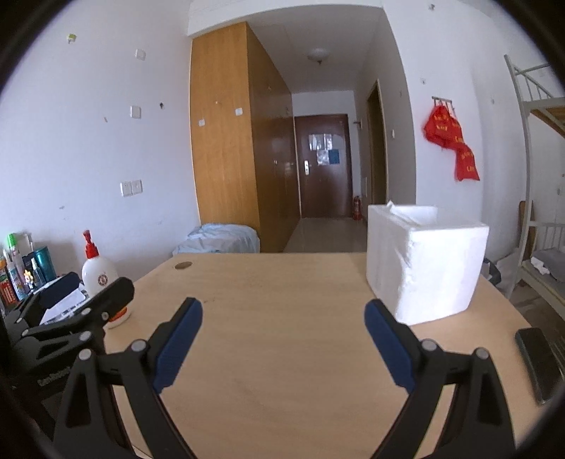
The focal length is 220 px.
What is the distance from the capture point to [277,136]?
240.6cm

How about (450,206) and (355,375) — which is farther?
(450,206)

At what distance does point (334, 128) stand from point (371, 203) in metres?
1.733

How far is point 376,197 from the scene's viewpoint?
9.177 feet

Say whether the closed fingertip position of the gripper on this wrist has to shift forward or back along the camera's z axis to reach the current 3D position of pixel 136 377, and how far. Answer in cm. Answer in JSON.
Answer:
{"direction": "back", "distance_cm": 7.9}

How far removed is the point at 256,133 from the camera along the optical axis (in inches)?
66.32

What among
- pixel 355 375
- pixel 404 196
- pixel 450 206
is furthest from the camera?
pixel 404 196

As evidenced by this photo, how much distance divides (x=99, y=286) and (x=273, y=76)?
2898 mm

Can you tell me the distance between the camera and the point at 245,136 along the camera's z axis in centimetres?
159.7

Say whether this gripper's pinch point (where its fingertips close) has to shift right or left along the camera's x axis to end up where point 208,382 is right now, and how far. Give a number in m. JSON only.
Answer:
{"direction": "left", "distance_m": 0.098}

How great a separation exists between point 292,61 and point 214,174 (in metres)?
2.043

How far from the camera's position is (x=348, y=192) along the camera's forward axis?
3.951 metres

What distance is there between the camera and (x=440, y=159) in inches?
48.81

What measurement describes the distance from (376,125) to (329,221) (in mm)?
1949

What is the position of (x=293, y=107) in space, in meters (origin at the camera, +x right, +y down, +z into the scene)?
(0.196, -2.577, 3.611)

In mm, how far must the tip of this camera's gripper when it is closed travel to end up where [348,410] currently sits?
171

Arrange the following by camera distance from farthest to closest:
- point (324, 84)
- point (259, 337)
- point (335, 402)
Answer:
point (324, 84)
point (259, 337)
point (335, 402)

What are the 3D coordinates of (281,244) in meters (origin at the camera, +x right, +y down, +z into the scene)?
(-0.026, 0.045, 2.585)

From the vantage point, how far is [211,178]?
1769 mm

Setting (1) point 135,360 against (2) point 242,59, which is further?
(2) point 242,59

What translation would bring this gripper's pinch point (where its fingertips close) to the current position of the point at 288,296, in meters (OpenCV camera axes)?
(0.008, 0.073, 0.290)

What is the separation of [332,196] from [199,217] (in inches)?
110.76

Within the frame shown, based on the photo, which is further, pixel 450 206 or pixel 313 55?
pixel 313 55

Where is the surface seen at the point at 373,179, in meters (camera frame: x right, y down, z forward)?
(1.248, -0.858, 2.755)

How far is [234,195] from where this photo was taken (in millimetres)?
1783

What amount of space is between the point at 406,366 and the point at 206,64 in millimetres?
2277

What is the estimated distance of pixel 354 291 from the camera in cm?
41.1
